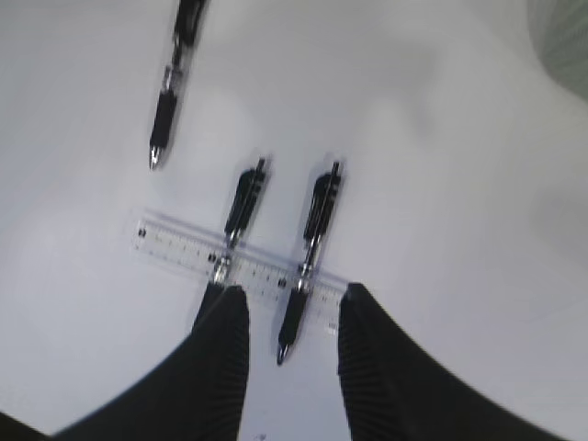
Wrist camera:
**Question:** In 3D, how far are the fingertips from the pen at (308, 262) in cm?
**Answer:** ~18.4 centimetres.

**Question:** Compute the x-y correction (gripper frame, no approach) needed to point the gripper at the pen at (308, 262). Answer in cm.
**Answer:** 1.4 centimetres to the right; 8.9 centimetres down.

